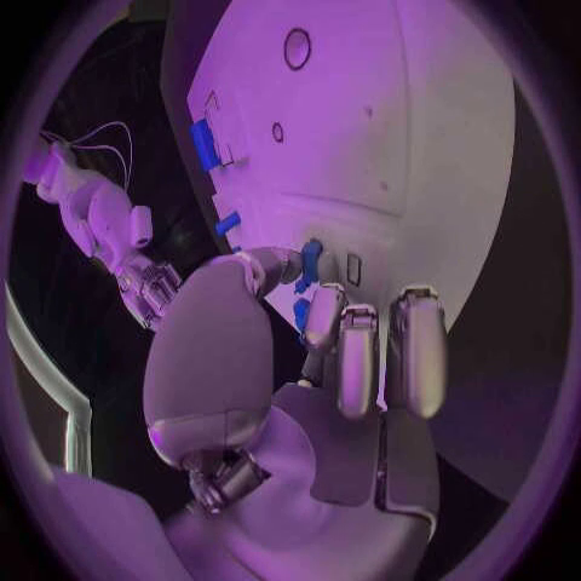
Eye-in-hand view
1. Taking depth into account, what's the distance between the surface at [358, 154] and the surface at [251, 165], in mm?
123 millimetres
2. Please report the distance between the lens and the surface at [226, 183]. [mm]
223 millimetres
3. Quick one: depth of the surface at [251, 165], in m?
0.157 metres
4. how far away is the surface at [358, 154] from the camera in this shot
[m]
0.078 metres
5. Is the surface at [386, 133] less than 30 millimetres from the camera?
no
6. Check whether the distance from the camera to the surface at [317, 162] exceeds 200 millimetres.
no
